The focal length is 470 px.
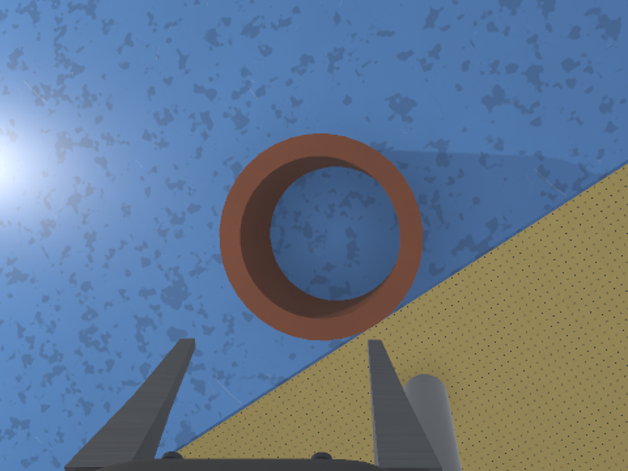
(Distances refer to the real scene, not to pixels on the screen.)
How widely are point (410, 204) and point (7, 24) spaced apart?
0.904 feet

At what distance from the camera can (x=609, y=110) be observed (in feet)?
0.764

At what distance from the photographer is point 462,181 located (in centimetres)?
25.0

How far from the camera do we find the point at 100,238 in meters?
0.297

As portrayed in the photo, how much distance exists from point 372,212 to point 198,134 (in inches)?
4.41

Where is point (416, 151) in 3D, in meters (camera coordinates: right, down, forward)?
(0.057, -0.046, 0.255)

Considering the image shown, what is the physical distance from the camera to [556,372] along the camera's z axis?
2.891ft

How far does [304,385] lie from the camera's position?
989mm

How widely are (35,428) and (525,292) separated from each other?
823mm

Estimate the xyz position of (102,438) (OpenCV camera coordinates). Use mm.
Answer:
(-56, 54, 129)

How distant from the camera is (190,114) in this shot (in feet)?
0.923

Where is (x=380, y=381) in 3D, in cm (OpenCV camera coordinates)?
(2.1, 4.6, 14.7)

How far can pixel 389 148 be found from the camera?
258 mm

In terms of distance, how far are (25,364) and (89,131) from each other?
15.3 centimetres

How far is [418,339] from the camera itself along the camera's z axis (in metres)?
0.935

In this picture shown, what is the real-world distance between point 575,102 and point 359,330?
0.163 meters

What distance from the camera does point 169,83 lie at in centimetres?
28.3
